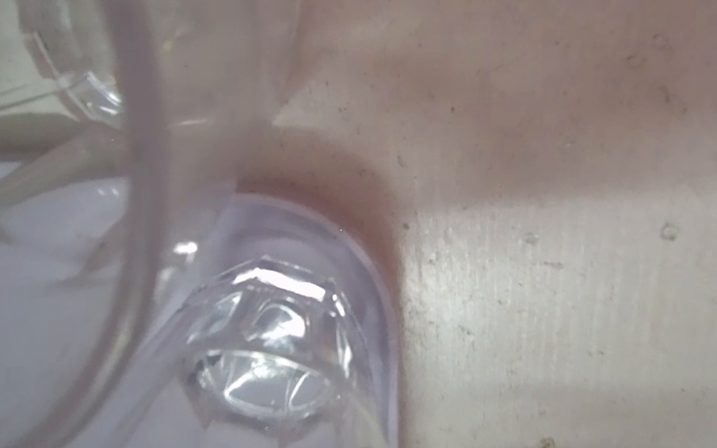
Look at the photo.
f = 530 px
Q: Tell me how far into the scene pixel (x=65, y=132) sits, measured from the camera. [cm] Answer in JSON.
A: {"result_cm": 14.0}
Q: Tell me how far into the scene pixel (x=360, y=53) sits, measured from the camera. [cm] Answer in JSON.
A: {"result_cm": 12.6}
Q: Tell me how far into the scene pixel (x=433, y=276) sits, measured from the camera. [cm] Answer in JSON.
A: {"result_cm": 14.6}
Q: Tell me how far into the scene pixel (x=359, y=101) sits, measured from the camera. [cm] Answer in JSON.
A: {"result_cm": 13.1}
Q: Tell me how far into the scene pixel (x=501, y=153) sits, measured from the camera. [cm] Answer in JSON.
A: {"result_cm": 13.1}
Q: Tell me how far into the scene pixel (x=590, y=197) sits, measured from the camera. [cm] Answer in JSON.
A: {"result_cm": 13.2}
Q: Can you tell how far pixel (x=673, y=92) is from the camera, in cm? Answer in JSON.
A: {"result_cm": 12.0}
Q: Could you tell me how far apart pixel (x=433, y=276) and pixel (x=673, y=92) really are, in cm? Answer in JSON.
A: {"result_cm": 7.3}
